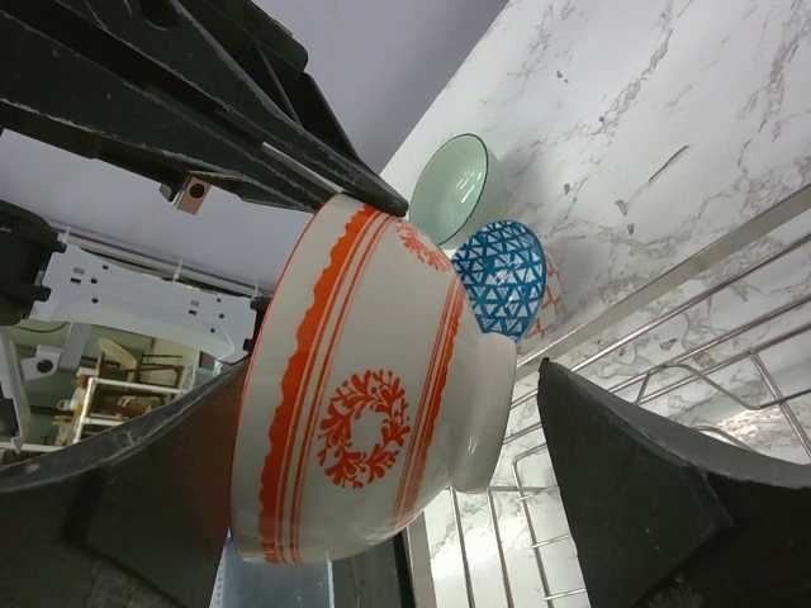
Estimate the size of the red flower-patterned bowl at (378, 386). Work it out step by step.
Real size ≈ 8.8 cm
Edges: (337, 558), (419, 232)
Size in the image = √((419 − 337)² + (558 − 232)²) = 336 px
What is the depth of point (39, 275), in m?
0.435
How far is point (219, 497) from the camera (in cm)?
11.7
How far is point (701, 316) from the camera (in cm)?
30.1
